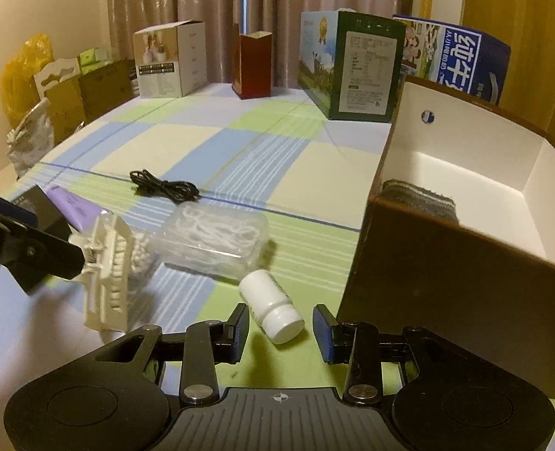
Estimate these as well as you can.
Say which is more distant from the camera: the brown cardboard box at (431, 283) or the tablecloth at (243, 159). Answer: It's the tablecloth.
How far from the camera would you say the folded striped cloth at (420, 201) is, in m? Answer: The depth is 0.250 meters.
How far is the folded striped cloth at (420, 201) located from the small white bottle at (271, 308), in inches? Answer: Around 7.1 inches, point to point.
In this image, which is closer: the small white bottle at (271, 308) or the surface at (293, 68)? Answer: Going with the small white bottle at (271, 308).
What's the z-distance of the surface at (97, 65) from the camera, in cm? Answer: I'd estimate 104.1 centimeters.
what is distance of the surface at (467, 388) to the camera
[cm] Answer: I'd say 4.8 centimeters.
